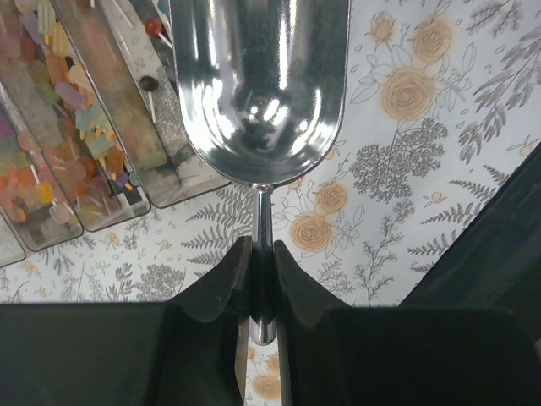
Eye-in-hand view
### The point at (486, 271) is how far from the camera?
Its depth is about 300 millimeters.

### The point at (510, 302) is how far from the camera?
Its depth is about 305 millimeters.

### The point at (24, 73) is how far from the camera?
Its depth is about 324 millimeters.

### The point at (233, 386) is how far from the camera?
Its depth is about 74 millimeters.

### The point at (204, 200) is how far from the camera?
Its depth is about 337 millimeters.

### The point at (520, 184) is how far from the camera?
Its depth is about 271 millimeters.

